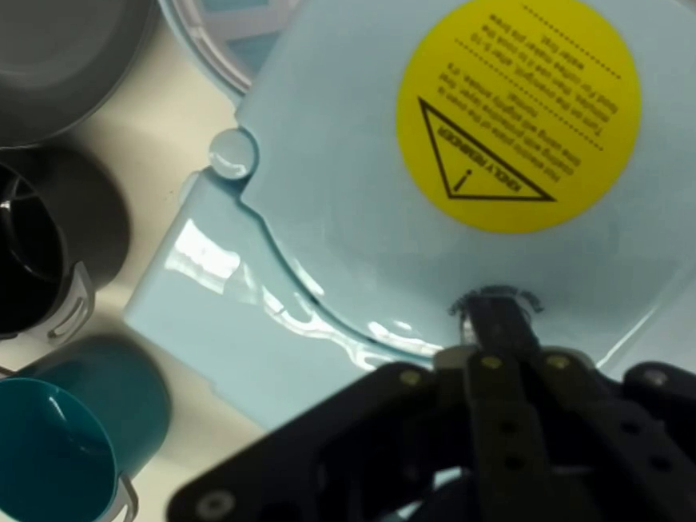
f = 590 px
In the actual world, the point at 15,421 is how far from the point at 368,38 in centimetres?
approx. 40.4 centimeters
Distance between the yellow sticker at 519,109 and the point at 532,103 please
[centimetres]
approx. 0.4 centimeters
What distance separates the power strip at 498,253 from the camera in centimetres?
no power strip in this image
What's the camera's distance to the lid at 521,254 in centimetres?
approx. 16.8 centimeters
